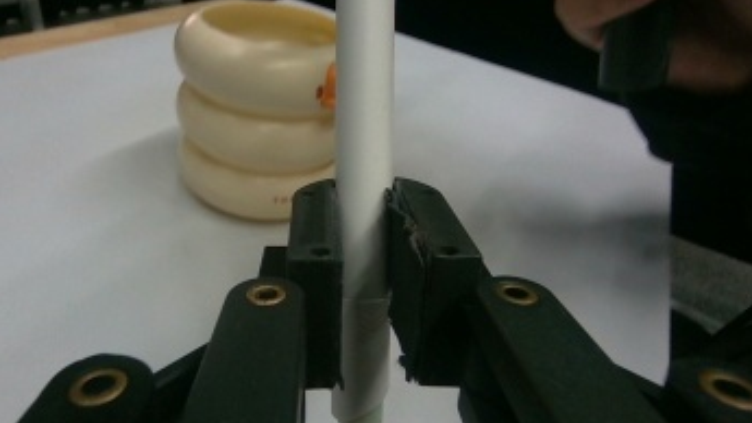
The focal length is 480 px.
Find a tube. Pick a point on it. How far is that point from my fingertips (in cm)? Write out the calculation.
Where the fingertips would meet: at (358, 236), depth: about 11.4 cm
Tube: at (365, 140), depth: about 8.7 cm
Ahead = object depth - fingertip depth = 8.7 - 11.4 = -2.7 cm
Right of the fingertips: about -0.1 cm
Down from the fingertips: about -1.9 cm
Straight-line distance = sqrt(ahead^2 + right^2 + down^2) = sqrt((-2.7)^2 + (-0.1)^2 + (-1.9)^2) = 3.3 cm
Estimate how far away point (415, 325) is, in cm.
7.7
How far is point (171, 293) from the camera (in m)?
0.223
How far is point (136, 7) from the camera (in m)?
2.500
